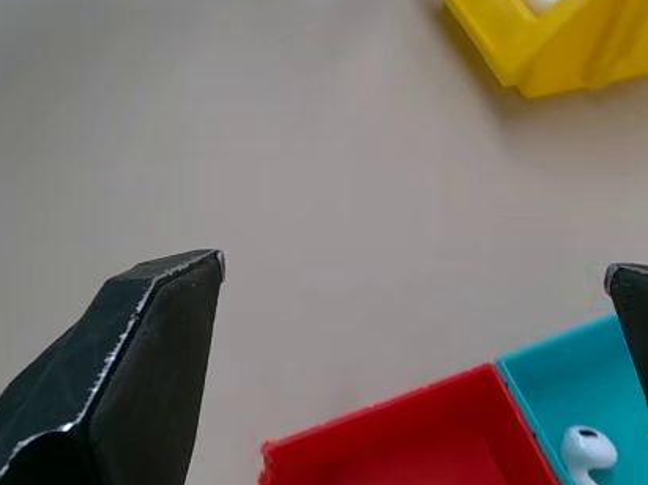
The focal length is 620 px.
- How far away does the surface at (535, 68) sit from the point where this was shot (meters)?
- Roughly 0.276 meters.
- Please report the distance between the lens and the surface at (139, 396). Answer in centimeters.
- Roughly 6.7 centimeters.
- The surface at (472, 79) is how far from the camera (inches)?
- Roughly 12.2 inches.
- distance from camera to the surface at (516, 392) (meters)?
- Roughly 0.172 meters.
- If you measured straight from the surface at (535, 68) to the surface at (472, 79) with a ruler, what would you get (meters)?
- Roughly 0.041 meters.
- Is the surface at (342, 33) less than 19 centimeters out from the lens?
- Nope.
